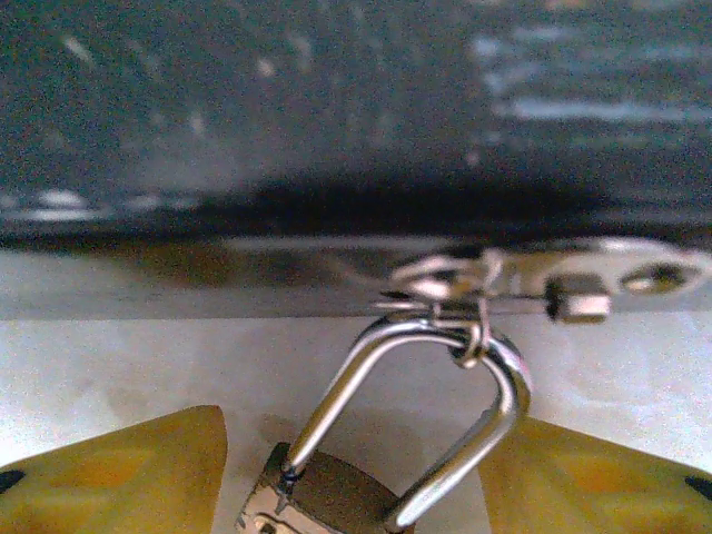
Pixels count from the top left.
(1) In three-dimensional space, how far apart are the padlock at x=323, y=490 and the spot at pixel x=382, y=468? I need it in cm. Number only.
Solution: 2.2
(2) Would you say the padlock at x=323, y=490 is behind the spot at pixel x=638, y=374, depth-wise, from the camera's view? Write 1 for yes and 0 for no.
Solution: 0
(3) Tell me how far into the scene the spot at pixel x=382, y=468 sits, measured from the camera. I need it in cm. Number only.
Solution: 10.2
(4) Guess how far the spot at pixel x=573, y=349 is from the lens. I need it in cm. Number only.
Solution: 10.8
